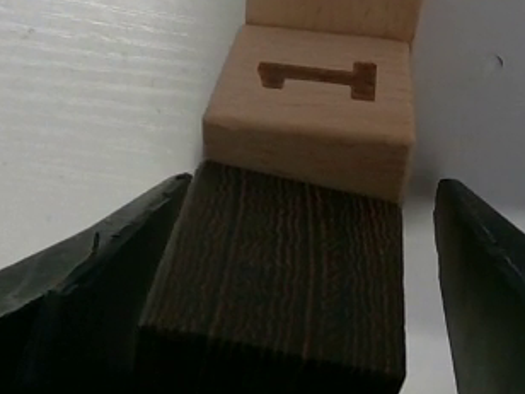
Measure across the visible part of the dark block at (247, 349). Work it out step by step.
True size ≈ 2.9 cm
Opposite edges: (140, 340), (405, 363)
Size in the image = √((405 - 140)² + (363 - 340)²) = 266 px
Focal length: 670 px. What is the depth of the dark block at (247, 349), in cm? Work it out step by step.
Distance = focal length × true size / size in the image = 670 × 2.9 / 266 = 7.3 cm
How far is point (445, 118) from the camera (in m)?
0.142
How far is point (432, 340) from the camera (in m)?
0.181
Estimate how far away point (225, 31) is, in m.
0.134
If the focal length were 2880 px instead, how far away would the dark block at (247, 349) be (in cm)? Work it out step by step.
Distance = focal length × true size / size in the image = 2880 × 2.9 / 266 = 31.4 cm
